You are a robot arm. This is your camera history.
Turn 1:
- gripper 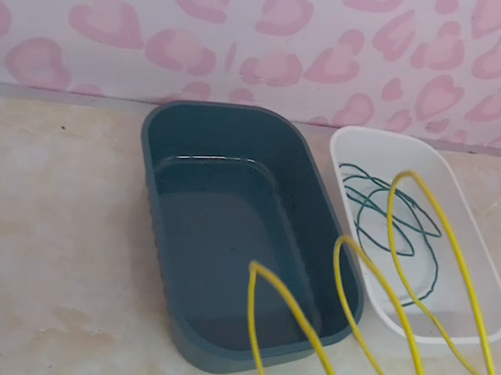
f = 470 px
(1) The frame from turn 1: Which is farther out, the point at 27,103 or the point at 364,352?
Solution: That would be the point at 27,103.
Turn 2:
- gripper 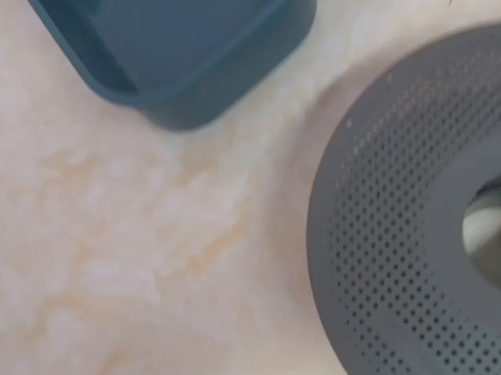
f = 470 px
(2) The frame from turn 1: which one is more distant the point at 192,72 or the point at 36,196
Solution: That's the point at 192,72.
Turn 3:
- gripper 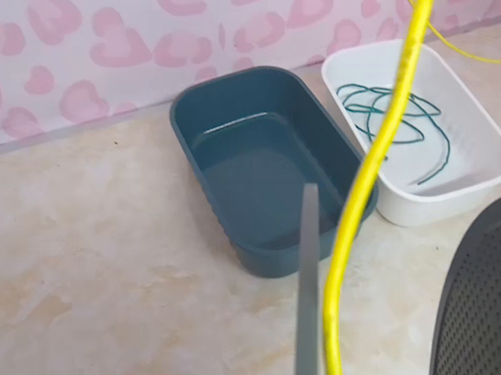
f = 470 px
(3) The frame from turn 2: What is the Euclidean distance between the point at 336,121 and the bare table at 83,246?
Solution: I get 7.5 inches.
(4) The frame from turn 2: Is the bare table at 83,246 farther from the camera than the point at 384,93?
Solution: yes
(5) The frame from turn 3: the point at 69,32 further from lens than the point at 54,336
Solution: yes
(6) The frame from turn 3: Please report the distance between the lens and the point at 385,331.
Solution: Close to 17.4 inches.
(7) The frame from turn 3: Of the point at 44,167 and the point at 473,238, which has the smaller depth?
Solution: The nearer one is the point at 473,238.
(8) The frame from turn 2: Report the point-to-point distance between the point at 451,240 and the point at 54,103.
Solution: 12.0 inches
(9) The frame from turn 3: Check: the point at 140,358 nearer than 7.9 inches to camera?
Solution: no
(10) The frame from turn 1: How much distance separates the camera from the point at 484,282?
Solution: It's about 18.1 inches away.
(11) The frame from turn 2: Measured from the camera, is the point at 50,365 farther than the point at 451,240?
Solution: yes
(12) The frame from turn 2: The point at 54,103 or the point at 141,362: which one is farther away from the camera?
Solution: The more distant is the point at 54,103.
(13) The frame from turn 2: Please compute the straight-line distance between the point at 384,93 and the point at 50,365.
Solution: About 10.4 inches, straight-line.
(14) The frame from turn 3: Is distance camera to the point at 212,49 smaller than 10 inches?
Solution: no
